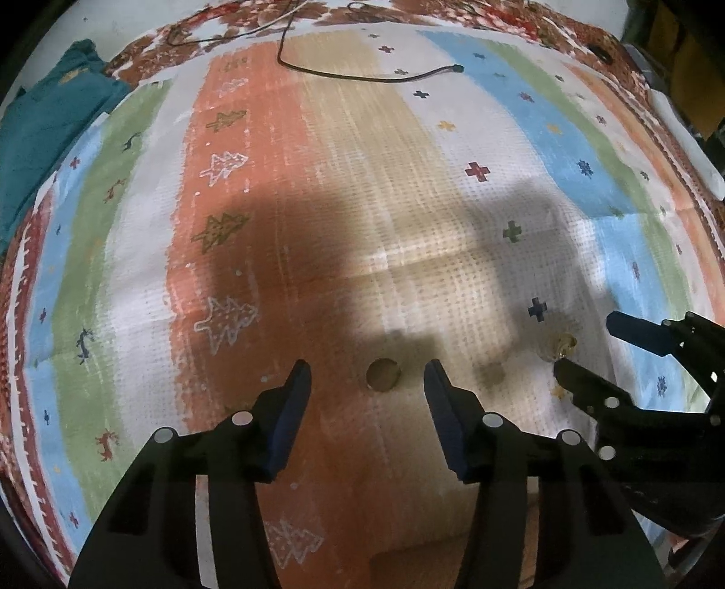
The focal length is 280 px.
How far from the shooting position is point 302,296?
156 mm

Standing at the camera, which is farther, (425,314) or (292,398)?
(425,314)

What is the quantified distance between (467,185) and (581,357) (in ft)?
0.488

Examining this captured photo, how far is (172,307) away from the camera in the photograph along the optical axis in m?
0.147

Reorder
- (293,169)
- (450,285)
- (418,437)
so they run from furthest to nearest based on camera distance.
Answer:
(293,169) > (450,285) > (418,437)

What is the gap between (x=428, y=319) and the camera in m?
0.156

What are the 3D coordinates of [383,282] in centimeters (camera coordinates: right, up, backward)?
(0.9, 0.9, -16.0)

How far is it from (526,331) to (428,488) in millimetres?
111

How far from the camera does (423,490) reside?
0.416 feet

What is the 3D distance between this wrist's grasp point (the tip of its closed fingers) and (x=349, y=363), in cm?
1.9

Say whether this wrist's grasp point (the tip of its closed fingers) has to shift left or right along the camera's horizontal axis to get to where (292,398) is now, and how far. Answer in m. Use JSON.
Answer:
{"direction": "left", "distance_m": 0.026}

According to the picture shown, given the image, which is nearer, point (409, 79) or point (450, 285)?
point (450, 285)

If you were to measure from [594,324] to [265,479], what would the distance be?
0.720 ft

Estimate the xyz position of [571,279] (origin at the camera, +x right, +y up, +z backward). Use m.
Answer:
(0.149, 0.014, -0.163)

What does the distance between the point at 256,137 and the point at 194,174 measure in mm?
61

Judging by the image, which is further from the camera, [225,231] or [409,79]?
[409,79]

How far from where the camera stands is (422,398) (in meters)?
0.144

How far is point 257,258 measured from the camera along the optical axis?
0.527ft

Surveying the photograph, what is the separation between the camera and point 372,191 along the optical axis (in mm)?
179

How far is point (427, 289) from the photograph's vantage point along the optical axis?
160mm

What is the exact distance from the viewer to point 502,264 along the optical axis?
0.165 metres

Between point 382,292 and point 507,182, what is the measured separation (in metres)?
0.136

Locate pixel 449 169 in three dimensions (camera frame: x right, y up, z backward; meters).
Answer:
(0.062, 0.097, -0.186)

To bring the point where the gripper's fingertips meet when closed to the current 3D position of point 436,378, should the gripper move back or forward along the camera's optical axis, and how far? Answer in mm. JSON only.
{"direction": "back", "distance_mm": 27}

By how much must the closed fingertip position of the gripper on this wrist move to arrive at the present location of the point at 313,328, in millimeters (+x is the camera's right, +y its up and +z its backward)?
(-30, 18, -21)

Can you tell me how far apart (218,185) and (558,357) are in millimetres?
271

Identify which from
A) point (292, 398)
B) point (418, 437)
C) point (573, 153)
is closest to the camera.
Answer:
point (292, 398)
